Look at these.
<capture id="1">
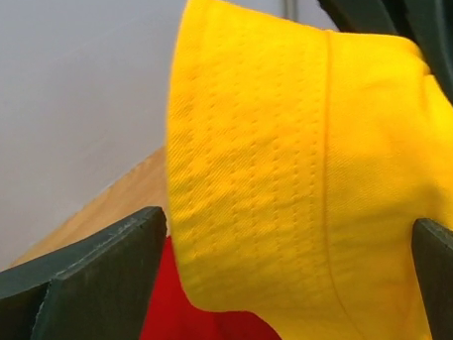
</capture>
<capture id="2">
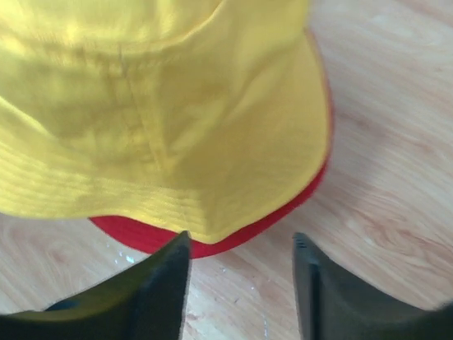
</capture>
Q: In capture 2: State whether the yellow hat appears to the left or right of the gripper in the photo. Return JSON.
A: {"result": "left"}
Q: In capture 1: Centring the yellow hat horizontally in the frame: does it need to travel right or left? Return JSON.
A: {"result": "left"}
